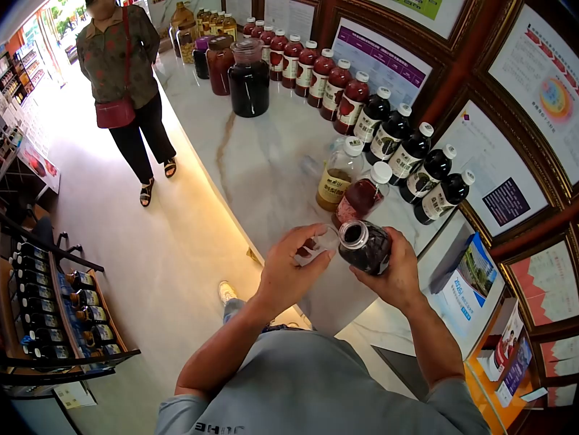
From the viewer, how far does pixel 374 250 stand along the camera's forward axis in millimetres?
340

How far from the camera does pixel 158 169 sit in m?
1.482

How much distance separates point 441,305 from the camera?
19.59 inches

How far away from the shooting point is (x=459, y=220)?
61.9 centimetres

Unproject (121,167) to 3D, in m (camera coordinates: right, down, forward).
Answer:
(-1.146, -0.326, 1.177)

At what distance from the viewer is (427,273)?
0.556 metres

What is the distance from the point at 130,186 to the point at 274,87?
3.716 ft

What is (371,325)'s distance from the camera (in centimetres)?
93.8

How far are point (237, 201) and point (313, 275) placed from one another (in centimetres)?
38.1

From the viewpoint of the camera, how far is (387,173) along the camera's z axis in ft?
1.250

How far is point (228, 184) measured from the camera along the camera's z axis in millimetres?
636

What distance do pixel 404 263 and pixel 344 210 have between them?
0.762 ft

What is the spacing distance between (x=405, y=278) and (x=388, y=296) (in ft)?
0.134

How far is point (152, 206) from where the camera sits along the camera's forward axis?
1428 mm

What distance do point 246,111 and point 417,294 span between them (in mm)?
763

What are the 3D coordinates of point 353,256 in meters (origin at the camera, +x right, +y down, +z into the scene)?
(0.096, 0.059, 0.323)

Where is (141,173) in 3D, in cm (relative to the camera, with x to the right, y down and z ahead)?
(-107.8, -30.8, 134.2)

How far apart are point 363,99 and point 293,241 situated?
1.709 ft

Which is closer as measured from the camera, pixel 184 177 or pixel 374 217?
pixel 374 217
